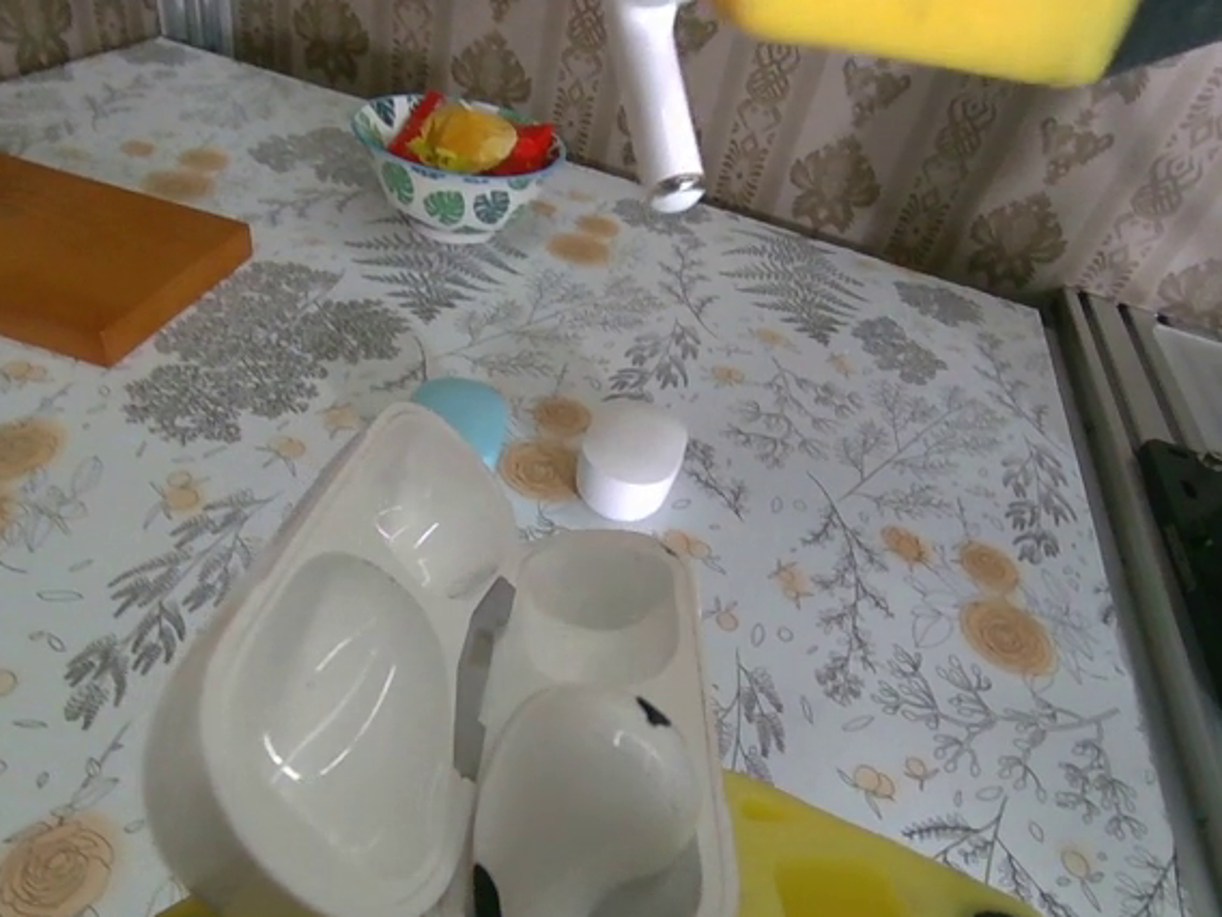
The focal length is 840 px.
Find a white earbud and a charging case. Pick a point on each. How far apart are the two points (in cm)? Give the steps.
White earbud: pixel (590, 793), depth ≈ 5.5 cm
Charging case: pixel (313, 806), depth ≈ 5.0 cm
Gap in the image plane ≈ 1.7 cm
Depth gap = 5.5 - 5.0 = 0.5 cm
Distance = √(gap in the image plane² + depth gap²) = √(1.7² + 0.5²) = 1.8 cm
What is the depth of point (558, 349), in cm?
43.5
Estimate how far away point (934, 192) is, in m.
0.616
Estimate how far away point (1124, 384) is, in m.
0.524
